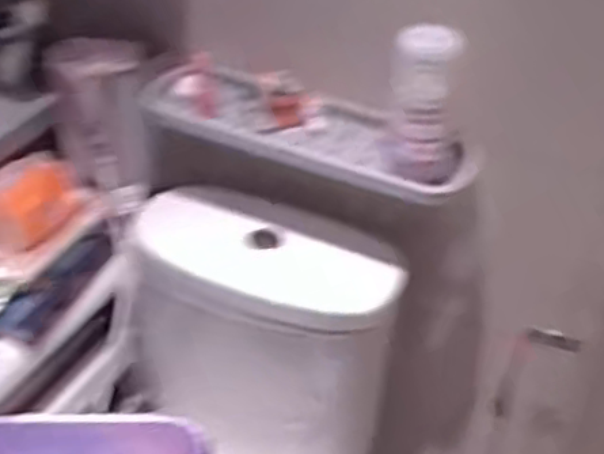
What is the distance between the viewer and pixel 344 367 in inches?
46.12

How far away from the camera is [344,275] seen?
108.1 centimetres

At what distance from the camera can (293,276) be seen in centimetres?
107.8

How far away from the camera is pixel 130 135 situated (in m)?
1.165

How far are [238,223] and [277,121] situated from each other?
5.50 inches

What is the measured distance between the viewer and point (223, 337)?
124.0 centimetres

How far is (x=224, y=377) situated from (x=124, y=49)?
0.483 metres

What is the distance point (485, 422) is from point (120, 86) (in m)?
0.702

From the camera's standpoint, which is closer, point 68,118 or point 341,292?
point 341,292

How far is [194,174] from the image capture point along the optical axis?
1209mm

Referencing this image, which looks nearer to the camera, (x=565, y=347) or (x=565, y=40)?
(x=565, y=347)

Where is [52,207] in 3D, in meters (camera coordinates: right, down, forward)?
(-0.341, -0.027, 1.250)

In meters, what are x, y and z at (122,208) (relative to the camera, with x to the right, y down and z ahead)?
(-0.251, -0.026, 1.272)

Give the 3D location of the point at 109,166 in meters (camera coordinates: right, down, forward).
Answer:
(-0.265, -0.083, 1.251)

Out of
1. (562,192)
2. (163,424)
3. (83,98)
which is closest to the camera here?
(163,424)

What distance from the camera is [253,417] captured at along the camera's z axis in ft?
4.360

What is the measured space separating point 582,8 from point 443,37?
42.1cm

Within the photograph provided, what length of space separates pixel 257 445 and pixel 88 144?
513 millimetres

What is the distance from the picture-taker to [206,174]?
1198mm

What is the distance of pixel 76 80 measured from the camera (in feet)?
3.870

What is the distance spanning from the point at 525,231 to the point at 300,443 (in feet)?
1.696

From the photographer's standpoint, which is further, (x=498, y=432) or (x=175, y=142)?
(x=498, y=432)

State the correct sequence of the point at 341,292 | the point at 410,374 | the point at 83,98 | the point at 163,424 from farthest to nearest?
the point at 410,374 > the point at 83,98 > the point at 341,292 > the point at 163,424
